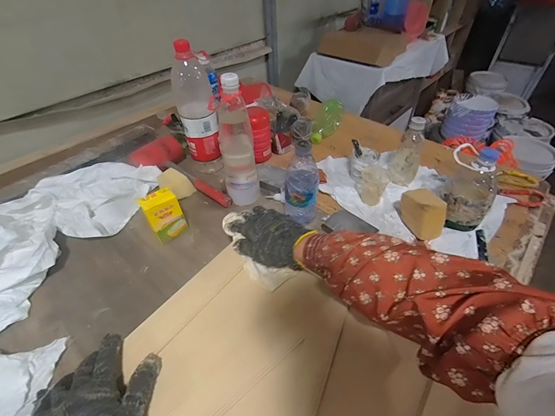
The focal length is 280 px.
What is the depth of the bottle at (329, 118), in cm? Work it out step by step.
Edges: (337, 99), (315, 144)
Physical size: about 16.2 cm
Size in pixels = sqrt((337 - 315)^2 + (144 - 99)^2) = 50 px
Depth = focal length * physical size / size in pixels = 280 * 16.2 / 50 = 90.7 cm
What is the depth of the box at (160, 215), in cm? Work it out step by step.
Edges: (152, 191), (175, 238)
Physical size: about 10.7 cm
Size in pixels = sqrt((175 - 152)^2 + (238 - 191)^2) = 52 px
Depth = focal length * physical size / size in pixels = 280 * 10.7 / 52 = 57.6 cm
